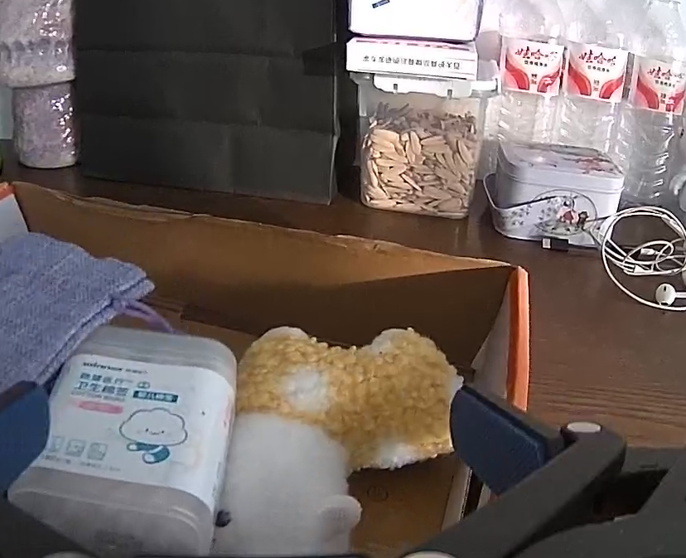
Range to pixel [303, 167]?
1: 100 cm
2: 27 cm
3: 53 cm
4: 14 cm
3: 53 cm
Pixel [563, 4] or pixel [224, 303]: which one is nearer the camera?
1: pixel [224, 303]
2: pixel [563, 4]
1: pixel [224, 303]
What is the direct line distance between pixel [669, 391] and pixel [563, 4]?
1: 35 cm
2: 16 cm
1: 35 cm
Distance of pixel [669, 391] from the lens?
1: 118 cm
2: 33 cm
3: 63 cm
2: 33 cm
Estimate the camera's range to pixel [292, 479].
1: 45 cm
2: 21 cm
3: 10 cm
4: 95 cm
2: 21 cm
What is the Euclidean distance between pixel [303, 167] and pixel [492, 225]?
1: 59 cm
2: 32 cm
3: 17 cm
3: 17 cm
84 cm: is pixel [219, 91] farther than that from the camera?
1: Yes
2: No
2: No
